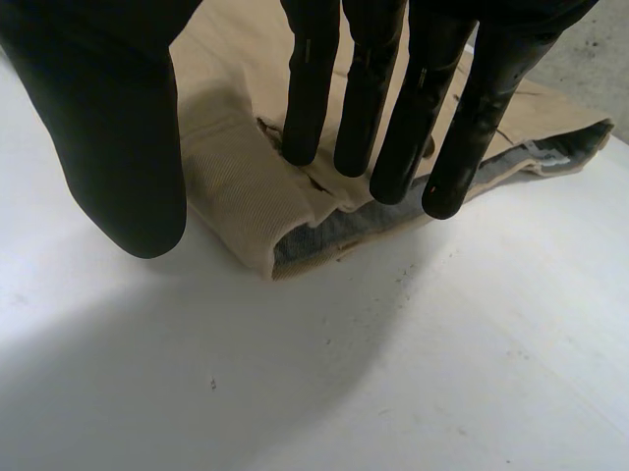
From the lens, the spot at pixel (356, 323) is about 5.0 in away.
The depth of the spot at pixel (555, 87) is 21.8 in.
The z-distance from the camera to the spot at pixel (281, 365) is 4.3 in.
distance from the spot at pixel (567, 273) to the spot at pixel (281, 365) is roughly 6.6 in
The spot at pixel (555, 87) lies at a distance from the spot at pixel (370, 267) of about 22.4 in.
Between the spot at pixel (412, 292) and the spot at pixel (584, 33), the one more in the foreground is the spot at pixel (412, 292).
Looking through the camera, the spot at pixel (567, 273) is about 7.8 in away.
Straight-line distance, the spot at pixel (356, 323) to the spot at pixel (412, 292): 1.2 in.
